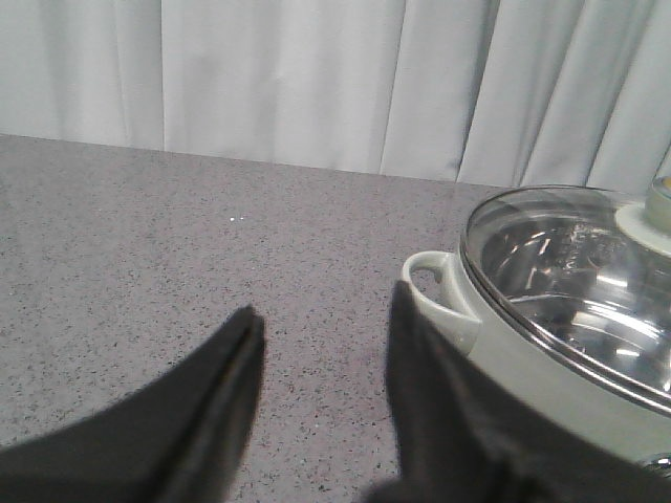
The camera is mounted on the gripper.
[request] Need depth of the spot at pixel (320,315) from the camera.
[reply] 46.5 cm
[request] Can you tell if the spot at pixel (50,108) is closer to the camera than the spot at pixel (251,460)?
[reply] no
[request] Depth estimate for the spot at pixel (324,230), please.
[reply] 60.4 cm
